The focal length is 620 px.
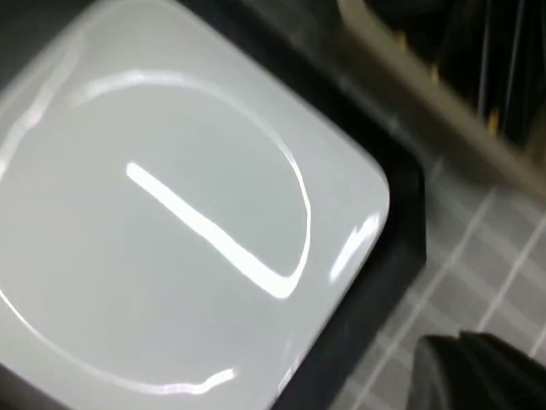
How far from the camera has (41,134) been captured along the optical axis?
367 millimetres

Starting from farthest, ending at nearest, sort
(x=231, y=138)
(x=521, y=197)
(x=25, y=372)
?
(x=521, y=197), (x=231, y=138), (x=25, y=372)

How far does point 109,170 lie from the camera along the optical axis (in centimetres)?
37.7

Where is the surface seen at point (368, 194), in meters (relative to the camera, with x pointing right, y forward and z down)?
(0.064, 0.421, -0.007)

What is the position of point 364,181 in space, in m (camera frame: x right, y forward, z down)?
(0.061, 0.421, -0.016)

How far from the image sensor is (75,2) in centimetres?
39.2

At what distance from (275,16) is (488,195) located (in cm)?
20.7

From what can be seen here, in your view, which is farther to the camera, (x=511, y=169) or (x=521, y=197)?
(x=521, y=197)

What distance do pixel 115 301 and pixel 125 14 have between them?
17.6cm

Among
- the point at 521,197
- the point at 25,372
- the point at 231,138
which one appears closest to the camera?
the point at 25,372

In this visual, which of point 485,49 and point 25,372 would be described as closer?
point 25,372

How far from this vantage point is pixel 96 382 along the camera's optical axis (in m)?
0.355

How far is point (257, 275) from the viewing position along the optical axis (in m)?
0.398

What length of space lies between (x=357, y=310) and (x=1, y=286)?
0.217 m

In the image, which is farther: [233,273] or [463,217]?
[463,217]

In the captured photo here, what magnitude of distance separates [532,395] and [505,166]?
311mm

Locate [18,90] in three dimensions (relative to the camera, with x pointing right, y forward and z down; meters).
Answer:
(-0.148, 0.356, -0.067)

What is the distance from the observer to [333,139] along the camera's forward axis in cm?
41.8

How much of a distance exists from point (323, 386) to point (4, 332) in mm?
193

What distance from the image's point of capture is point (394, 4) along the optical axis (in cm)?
45.1

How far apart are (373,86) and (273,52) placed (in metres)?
0.074

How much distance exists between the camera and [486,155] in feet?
1.254

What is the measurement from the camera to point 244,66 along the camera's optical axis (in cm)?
40.4
